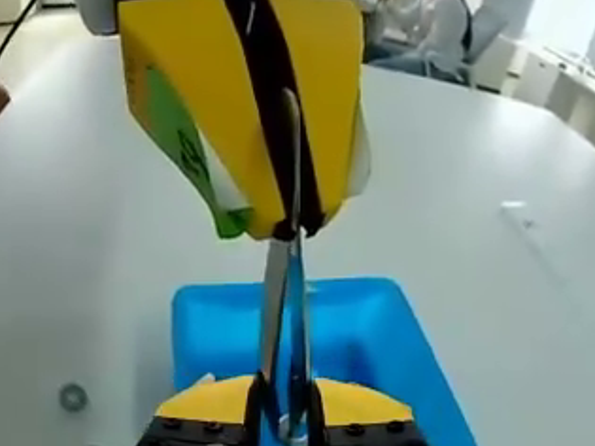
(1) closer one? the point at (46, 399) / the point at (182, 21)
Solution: The point at (182, 21)
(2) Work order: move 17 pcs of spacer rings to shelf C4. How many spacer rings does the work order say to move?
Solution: 17 pcs
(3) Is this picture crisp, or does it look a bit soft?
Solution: A bit soft and blurry
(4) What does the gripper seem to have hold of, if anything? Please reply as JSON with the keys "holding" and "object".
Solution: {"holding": true, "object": "thin metal tweezer-like tool"}
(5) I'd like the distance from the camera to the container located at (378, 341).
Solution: 221 mm
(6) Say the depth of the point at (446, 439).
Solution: 160 mm
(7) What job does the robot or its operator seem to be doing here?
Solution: Handling a small part over a blue tray
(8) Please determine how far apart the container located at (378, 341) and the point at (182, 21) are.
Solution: 196 mm
